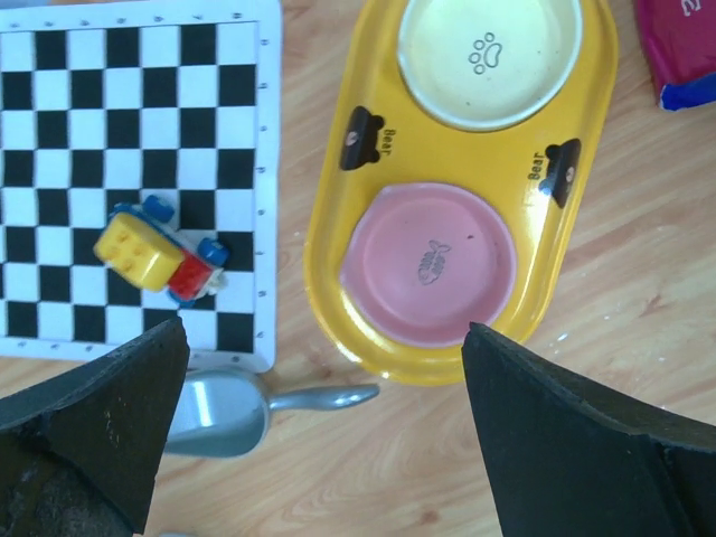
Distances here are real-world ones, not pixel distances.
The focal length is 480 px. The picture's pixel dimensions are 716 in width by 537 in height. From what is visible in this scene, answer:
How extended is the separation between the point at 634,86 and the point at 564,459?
40.2 cm

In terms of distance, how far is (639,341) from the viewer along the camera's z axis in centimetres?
40.9

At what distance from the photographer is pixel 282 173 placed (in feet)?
1.404

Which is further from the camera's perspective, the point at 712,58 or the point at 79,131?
the point at 79,131

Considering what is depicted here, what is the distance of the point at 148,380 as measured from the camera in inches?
4.41

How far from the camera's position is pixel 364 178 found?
1.251ft

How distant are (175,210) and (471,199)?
263 millimetres

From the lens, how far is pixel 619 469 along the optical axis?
0.073m

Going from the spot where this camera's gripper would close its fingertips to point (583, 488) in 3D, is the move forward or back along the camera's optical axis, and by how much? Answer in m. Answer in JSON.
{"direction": "back", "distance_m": 0.066}

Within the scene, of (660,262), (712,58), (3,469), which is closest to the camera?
(3,469)

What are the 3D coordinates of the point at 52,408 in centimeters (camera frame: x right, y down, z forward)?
(-5.0, 2.3, 7.6)

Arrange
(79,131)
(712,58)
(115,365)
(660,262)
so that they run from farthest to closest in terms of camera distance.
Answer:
(79,131) → (660,262) → (712,58) → (115,365)

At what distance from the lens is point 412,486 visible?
0.433m

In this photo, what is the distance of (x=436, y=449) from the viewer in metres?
0.429

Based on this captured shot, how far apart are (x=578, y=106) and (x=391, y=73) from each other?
0.142m

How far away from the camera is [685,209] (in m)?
0.400

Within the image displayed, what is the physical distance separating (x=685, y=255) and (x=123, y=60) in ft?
1.688

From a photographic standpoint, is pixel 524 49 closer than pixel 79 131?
Yes

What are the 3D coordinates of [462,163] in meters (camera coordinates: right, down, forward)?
(0.078, -0.079, 0.372)

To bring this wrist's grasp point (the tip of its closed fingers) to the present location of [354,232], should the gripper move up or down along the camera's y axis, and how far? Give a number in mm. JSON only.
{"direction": "up", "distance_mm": 48}

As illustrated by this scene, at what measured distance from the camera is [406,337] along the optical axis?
385mm

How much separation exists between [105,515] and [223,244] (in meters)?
0.359

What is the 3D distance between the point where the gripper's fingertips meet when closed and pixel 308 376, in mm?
300

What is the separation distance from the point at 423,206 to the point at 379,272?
6.5 centimetres

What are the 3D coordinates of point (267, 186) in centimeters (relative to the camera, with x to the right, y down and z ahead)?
(-8.1, -7.3, 42.6)

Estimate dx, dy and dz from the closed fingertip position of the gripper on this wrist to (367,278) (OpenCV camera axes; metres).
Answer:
(0.018, -0.011, 0.259)

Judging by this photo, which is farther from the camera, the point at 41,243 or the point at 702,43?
the point at 41,243
